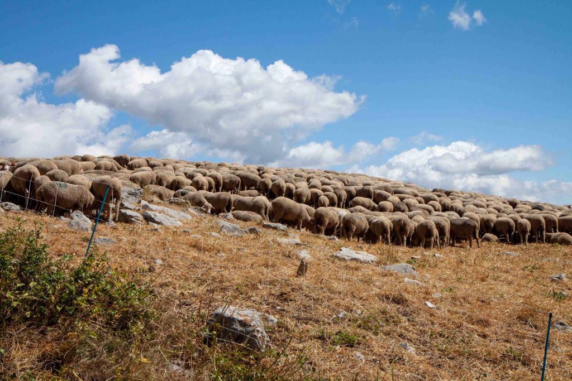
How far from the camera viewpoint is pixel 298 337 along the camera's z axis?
5.73 metres

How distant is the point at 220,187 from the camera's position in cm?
2488

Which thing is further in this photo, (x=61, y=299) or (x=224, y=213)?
(x=224, y=213)

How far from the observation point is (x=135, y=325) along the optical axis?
5.07 meters

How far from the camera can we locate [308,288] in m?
7.62

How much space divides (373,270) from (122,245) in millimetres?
5934

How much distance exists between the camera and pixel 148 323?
5.24 m

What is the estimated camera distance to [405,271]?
1071 cm

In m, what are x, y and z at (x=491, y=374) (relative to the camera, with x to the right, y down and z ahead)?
(2.82, 2.52, 5.61)

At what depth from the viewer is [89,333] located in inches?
186

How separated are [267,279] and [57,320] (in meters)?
3.61

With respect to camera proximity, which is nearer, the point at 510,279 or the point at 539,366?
the point at 539,366

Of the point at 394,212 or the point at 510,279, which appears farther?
the point at 394,212

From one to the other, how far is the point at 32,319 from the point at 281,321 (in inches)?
126

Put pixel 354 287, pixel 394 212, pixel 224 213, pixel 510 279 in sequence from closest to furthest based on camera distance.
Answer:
pixel 354 287, pixel 510 279, pixel 224 213, pixel 394 212

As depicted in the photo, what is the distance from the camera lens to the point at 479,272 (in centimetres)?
1272

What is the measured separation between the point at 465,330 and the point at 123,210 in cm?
925

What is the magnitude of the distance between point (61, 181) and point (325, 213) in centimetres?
1035

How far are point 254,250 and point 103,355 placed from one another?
18.2ft

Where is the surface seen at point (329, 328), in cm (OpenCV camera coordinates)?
(66, 209, 619)

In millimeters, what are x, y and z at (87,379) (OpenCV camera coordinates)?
(-2118, 2013, 4359)

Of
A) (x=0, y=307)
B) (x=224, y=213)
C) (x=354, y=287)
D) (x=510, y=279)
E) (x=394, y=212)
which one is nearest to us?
(x=0, y=307)

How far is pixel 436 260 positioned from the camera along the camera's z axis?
1412 centimetres
